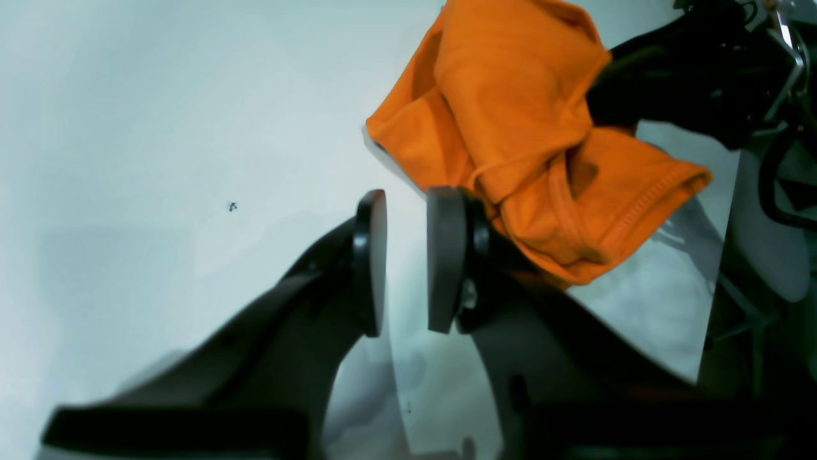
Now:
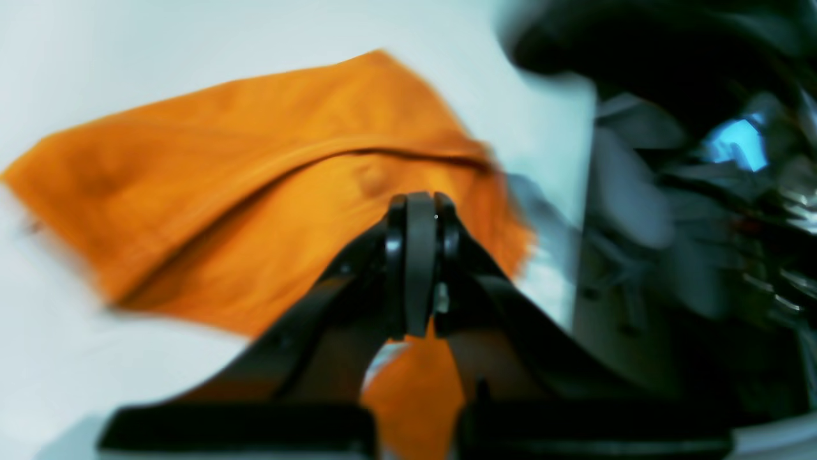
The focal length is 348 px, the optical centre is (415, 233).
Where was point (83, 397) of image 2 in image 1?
hidden
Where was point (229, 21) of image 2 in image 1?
[394, 37]
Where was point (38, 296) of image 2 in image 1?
[232, 262]
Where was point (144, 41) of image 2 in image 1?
[327, 53]
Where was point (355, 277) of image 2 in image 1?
on the gripper
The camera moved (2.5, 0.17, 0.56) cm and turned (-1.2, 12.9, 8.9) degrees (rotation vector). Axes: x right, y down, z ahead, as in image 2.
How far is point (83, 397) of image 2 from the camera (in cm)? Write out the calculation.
Same point in image 1: hidden, so can't triangulate
Estimated depth ≈ 10.9 cm
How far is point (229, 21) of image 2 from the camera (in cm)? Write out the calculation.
Same point in image 1: (394, 37)
Lens distortion: small
With the camera's turn undone = (394, 37) rotated by (1.2, -12.9, -8.9) degrees = (279, 29)
Parallax in x = 279 - 229 = 50 px
Pixels from centre = 279 - 415 = -136 px
Depth = (focal length × move right - pixels from centre × move ahead) / parallax = (348 × 2.5 - (-136) × 0.56) / 50 = (870 - (-76.16)) / 50 = 946.16 / 50 = 18.9 cm
